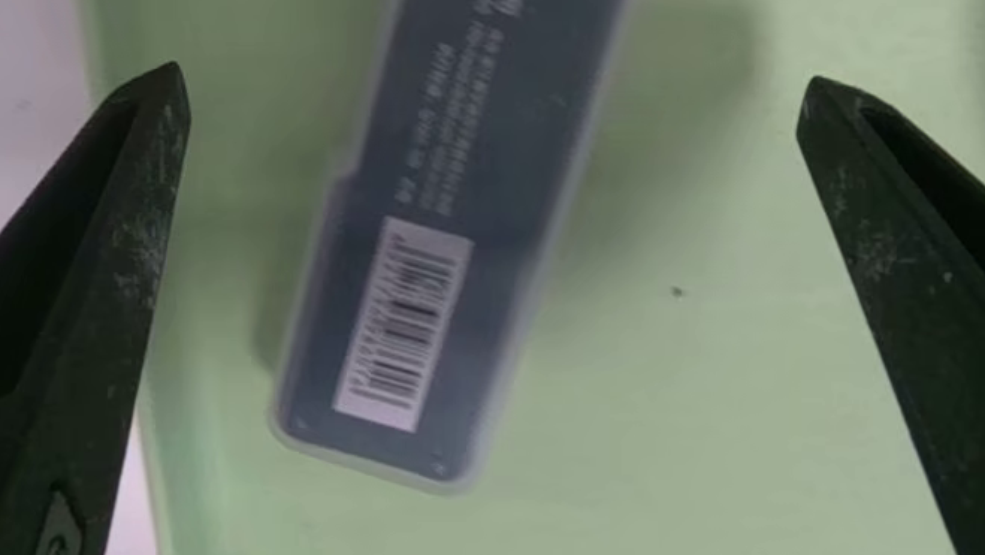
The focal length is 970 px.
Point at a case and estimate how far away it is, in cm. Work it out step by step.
Pixel: (508, 54)
Opposite edges: (389, 20), (598, 85)
Size in pixels = √((598 − 389)² + (85 − 20)²) = 219 px
Physical size ≈ 3.2 cm
Depth = focal length × physical size ÷ size in pixels = 970 × 3.2 ÷ 219 = 14.2 cm
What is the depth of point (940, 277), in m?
0.090
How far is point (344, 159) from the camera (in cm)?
15.3
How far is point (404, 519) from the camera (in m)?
0.172
